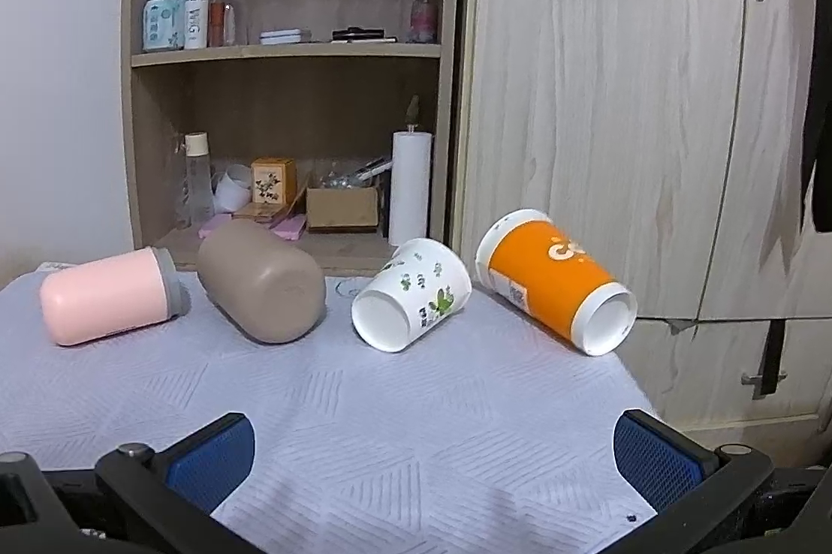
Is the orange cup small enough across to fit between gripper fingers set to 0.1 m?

yes

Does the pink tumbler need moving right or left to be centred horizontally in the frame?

right

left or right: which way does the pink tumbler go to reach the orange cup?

right

